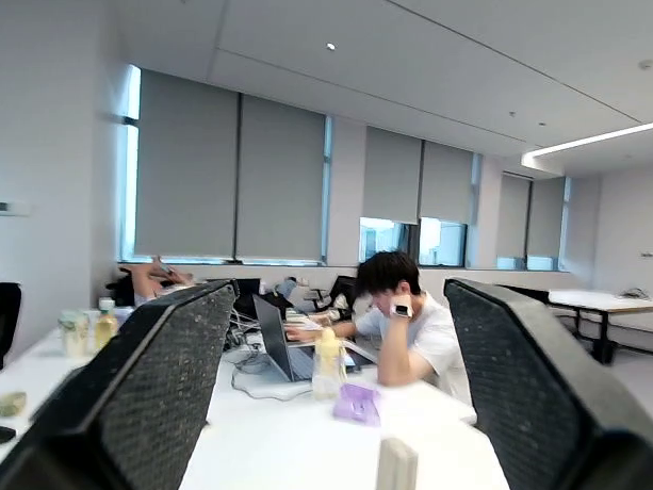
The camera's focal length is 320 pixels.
Question: Work out how far point <462, 428> is from the camera's viewpoint. (in cm) Digits only.
Answer: 67.5

Question: Work out how far point <604, 483> is from the camera's viewpoint. (in cm) Digits only.
Answer: 4.3

Question: Work out how far point <91, 342> is from the camera's viewpoint. (in cm) Digits only.
Answer: 101.3

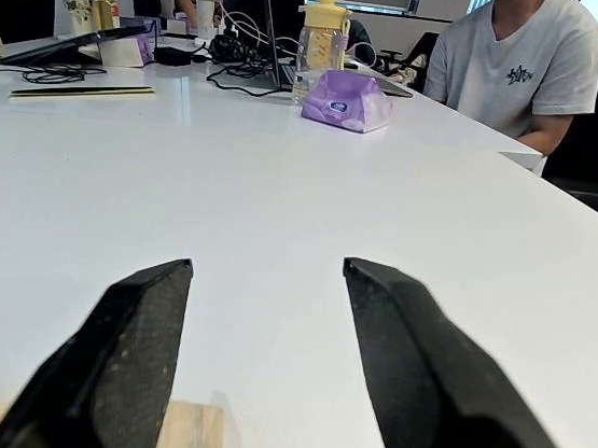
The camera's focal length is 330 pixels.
Question: Work out how far point <518, 31> is from the camera's viewpoint. (in cm) Digits only.
Answer: 91.0

Question: Work out how far point <81, 210> is from the camera's viewpoint. (in cm) Digits only.
Answer: 24.9

Question: Work out how far point <574, 75> is from the camera's viewpoint. (in cm) Digits only.
Answer: 86.9

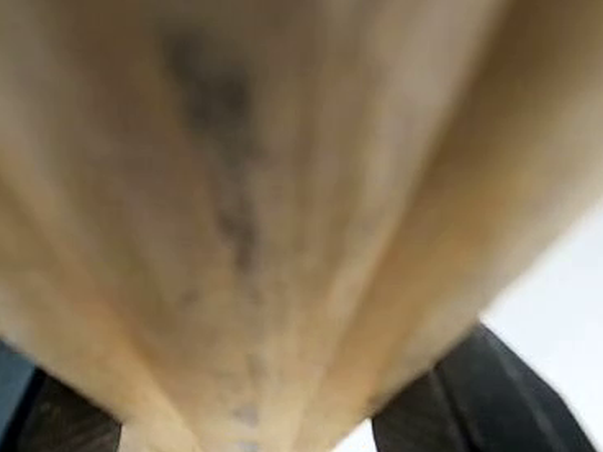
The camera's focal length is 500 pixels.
Question: Work out how far point <163, 406> is from the camera's viewpoint. (in cm) Digits only.
Answer: 7.1

Question: Work out how far point <299, 380> is from the camera's viewpoint. (in cm) Digits only.
Answer: 6.8

Question: Work out how far point <549, 392> is from the camera's viewpoint. (in cm) Digits only.
Answer: 6.6

